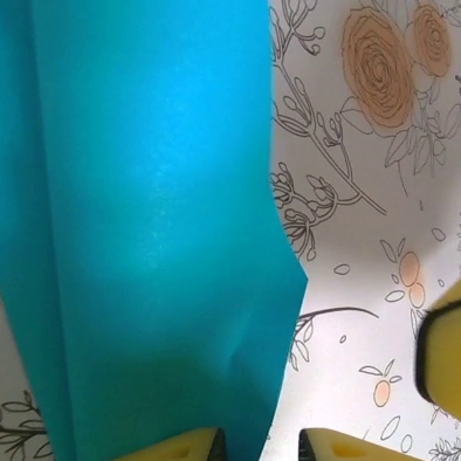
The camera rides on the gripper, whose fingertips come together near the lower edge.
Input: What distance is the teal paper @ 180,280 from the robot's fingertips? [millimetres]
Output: about 39 mm
